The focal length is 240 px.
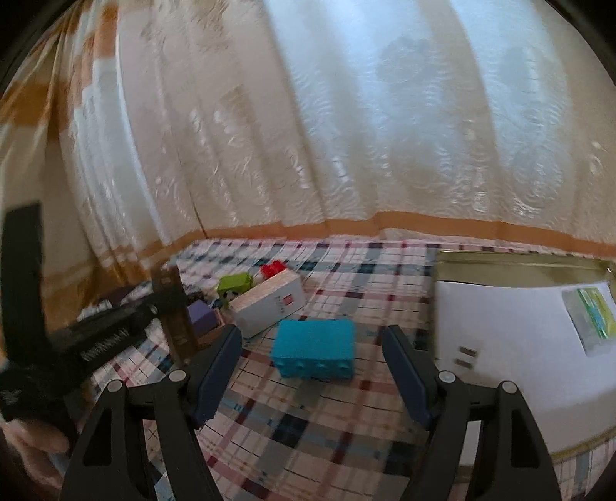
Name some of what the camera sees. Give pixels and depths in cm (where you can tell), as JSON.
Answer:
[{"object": "gold tin", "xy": [520, 266]}, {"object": "blue toy brick", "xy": [314, 349], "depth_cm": 17.2}, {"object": "white box", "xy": [270, 306], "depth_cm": 23.5}, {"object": "small green-and-white pack", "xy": [589, 316]}]

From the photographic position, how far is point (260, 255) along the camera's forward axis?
0.404m

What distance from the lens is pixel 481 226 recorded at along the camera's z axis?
0.278 m

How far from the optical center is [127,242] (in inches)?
26.80

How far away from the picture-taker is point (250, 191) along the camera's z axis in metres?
0.415

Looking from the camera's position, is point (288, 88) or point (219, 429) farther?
point (288, 88)

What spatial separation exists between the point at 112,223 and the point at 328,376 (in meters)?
0.953

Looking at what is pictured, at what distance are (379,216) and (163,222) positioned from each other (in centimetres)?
51.3

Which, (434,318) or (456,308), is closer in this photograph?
(434,318)

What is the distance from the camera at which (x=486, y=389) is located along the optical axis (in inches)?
2.39

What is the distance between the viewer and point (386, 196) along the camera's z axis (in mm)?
343

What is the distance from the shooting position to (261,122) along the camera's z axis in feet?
1.020

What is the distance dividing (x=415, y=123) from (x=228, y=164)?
0.327m

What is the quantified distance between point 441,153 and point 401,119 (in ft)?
0.236

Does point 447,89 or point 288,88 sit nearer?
point 447,89

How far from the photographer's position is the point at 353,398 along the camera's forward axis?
159 millimetres

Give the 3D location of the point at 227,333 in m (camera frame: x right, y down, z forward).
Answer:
(-0.037, 0.030, 0.097)

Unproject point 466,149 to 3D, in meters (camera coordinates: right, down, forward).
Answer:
(0.200, -0.149, 0.228)
